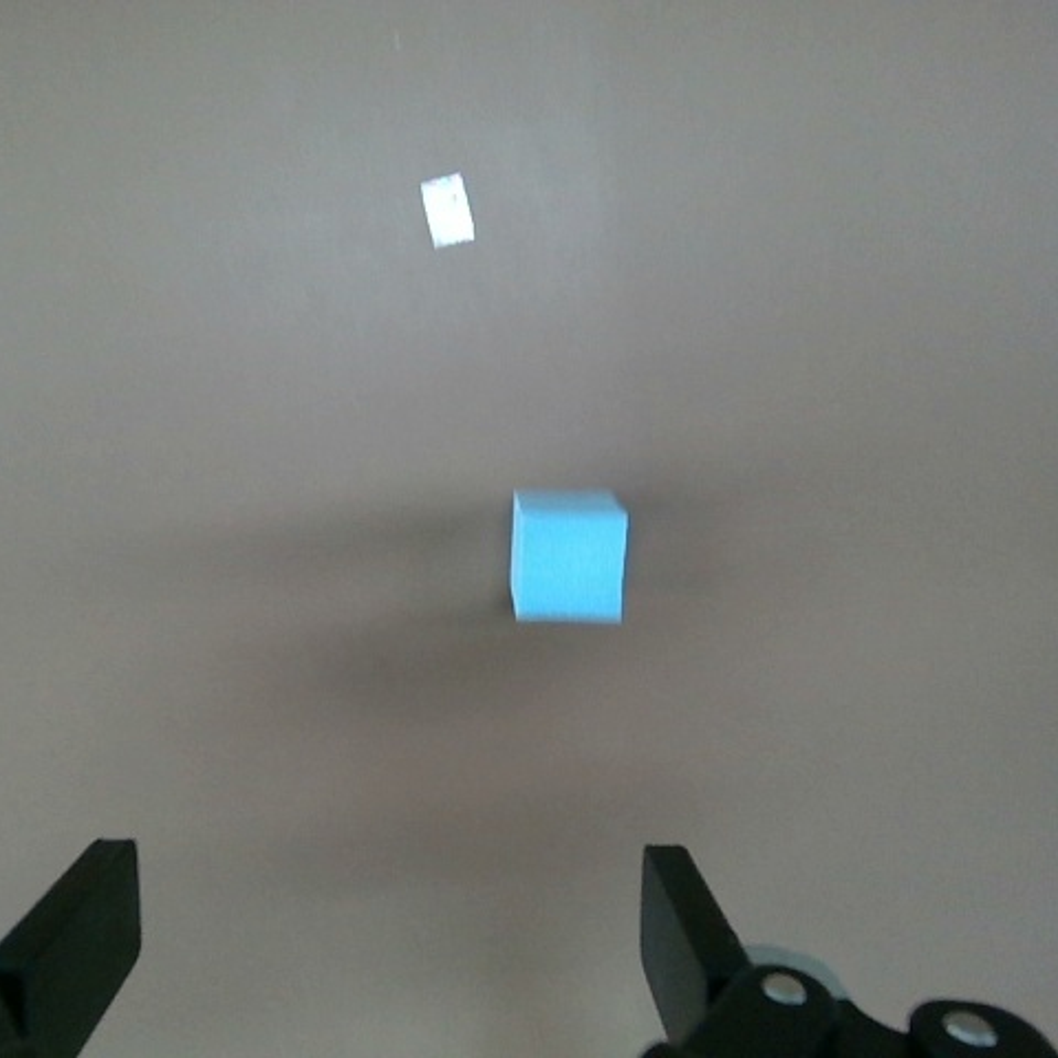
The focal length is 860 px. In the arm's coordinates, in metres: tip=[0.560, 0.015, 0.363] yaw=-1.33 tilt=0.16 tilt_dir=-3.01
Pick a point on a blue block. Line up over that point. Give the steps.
Blue block: pixel (569, 534)
Spot straight below the gripper: (441, 495)
Offset right in the image ≈ 0.071 m
Offset up in the image ≈ -0.012 m
Image right, in the arm's axes = (cos(yaw), sin(yaw)) = (cos(-1.33), sin(-1.33)) = (0.238, -0.971)
Image up, in the arm's axes = (-sin(yaw), cos(yaw)) = (0.971, 0.238)
Move = offset right * image right + offset up * image up = 0.071 * (0.238, -0.971) + (-0.012) * (0.971, 0.238) = (0.005, -0.072) m
New position = tip + move = (0.560, 0.015) + (0.005, -0.072) = (0.565, -0.057) m
Length of the move = sqrt(0.005^2 + (-0.072)^2) = 0.072 m
Already lined up (within 0.02 m)? 0.072 >= 0.02, so no
